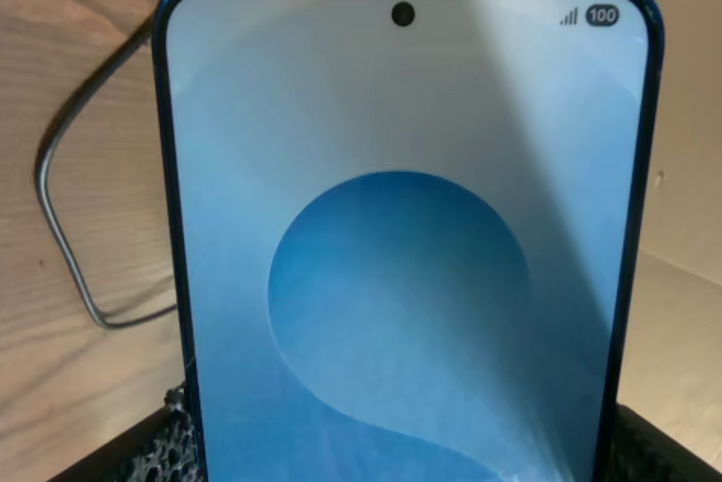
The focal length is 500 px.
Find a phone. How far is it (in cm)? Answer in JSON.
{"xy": [408, 120], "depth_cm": 7.7}
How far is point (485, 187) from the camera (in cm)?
7.9
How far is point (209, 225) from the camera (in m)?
0.081
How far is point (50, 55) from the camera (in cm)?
21.4
